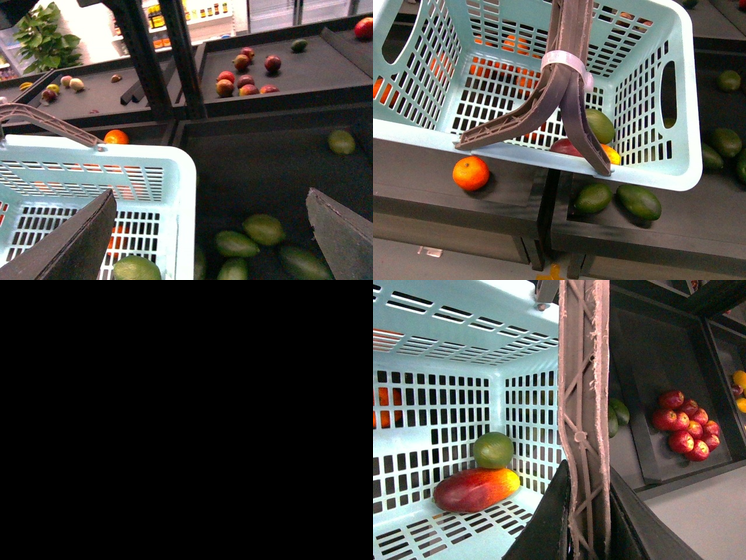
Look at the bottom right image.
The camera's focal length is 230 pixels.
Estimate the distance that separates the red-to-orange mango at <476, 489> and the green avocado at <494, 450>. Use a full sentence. As the crow flies, the red-to-orange mango at <476, 489> to the green avocado at <494, 450> is 5.7 centimetres.
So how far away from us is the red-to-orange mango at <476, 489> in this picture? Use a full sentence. In camera coordinates, the red-to-orange mango at <476, 489> has a depth of 30.9 centimetres.
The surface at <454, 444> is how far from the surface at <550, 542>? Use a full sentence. The surface at <454, 444> lies at a distance from the surface at <550, 542> of about 32.5 centimetres.
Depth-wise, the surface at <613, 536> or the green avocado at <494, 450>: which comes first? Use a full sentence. In the depth comparison of the surface at <613, 536> and the green avocado at <494, 450>, the closer one is the surface at <613, 536>.
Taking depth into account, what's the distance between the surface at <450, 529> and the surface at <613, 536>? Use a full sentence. The estimated distance from the surface at <613, 536> to the surface at <450, 529> is 27.0 centimetres.
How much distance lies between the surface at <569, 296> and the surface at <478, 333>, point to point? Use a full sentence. The straight-line distance between the surface at <569, 296> and the surface at <478, 333> is 17.6 centimetres.
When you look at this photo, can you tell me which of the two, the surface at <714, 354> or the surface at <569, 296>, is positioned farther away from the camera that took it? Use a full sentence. From the camera's viewpoint, the farther of the surface at <714, 354> and the surface at <569, 296> is the surface at <714, 354>.
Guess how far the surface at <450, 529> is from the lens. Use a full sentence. The estimated depth of the surface at <450, 529> from the camera is 27.6 centimetres.
